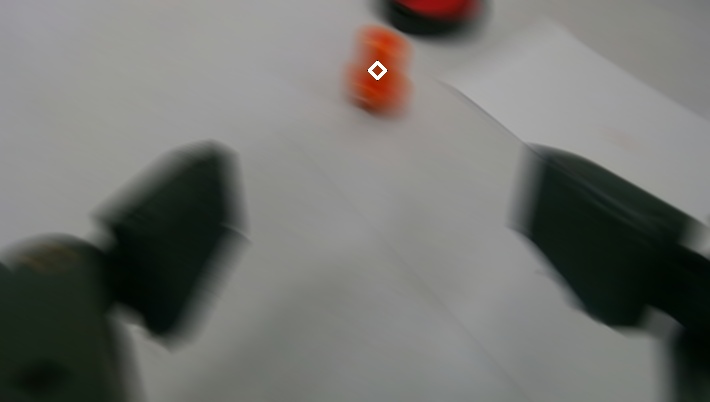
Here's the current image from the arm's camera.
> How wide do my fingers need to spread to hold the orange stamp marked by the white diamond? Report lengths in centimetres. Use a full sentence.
The span of the orange stamp marked by the white diamond from edge to edge is 2.3 cm.
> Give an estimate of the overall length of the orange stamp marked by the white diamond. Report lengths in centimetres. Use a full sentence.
At its longest, the orange stamp marked by the white diamond measures roughly 3.9 cm.
